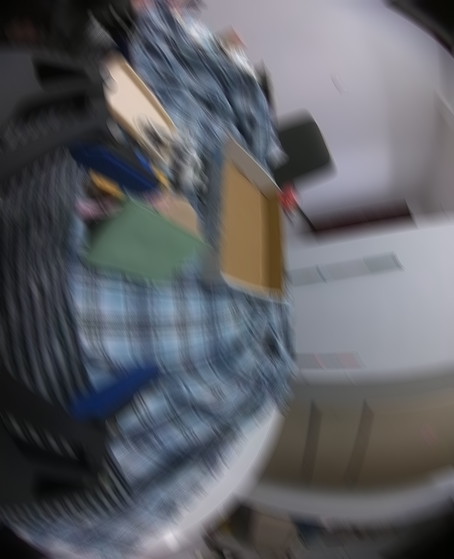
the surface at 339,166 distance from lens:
219.9 cm
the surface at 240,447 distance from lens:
29.8 cm
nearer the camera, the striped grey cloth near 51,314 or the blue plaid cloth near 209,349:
The striped grey cloth
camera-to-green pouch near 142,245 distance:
16.2 cm
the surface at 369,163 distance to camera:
199.7 cm
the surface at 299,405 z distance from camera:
83.7 cm
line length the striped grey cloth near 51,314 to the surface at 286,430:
112.4 cm
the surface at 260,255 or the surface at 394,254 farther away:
The surface at 394,254
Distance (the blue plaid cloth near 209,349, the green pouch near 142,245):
16.6 cm
